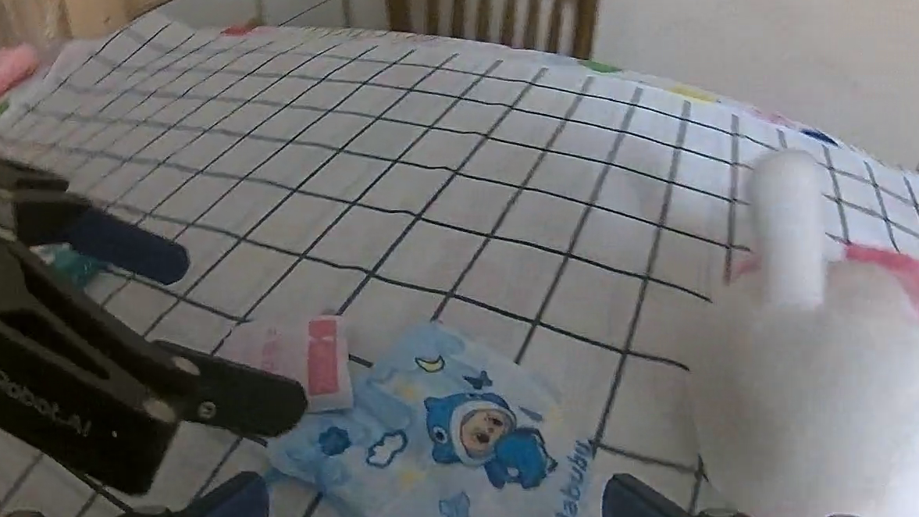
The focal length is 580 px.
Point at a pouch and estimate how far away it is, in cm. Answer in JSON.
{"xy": [451, 469], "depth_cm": 18.5}
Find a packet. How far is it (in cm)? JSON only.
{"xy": [303, 360], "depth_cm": 21.4}
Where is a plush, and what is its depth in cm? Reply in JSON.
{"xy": [842, 407], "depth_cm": 12.5}
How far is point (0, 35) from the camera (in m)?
0.667
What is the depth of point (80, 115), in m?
0.423
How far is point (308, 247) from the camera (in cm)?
27.4
